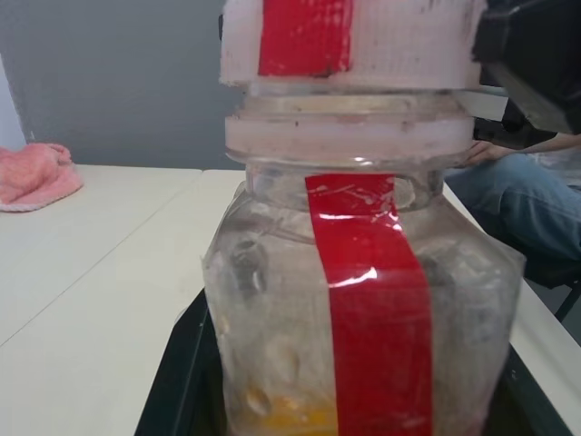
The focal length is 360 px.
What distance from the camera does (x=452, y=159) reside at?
6.6cm

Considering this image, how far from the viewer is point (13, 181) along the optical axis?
486mm

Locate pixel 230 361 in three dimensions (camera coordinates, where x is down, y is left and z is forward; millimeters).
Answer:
(25, 11, 64)

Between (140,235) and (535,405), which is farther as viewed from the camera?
(140,235)

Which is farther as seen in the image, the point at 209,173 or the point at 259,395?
the point at 209,173

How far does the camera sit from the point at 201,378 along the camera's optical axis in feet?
0.197

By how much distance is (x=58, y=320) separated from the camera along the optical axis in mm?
273

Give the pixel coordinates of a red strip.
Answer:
(368,301)

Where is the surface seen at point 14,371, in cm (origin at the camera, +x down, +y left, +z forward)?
(9.5, 17.8, 22.9)

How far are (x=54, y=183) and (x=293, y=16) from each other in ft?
1.880

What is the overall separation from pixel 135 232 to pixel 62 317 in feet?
0.479

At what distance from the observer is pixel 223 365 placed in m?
0.065

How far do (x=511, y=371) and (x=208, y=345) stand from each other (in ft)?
0.184

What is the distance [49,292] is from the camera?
0.304 m

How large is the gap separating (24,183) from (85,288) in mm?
287

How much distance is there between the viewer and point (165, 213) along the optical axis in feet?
1.494

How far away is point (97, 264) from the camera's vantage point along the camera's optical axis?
0.347 m
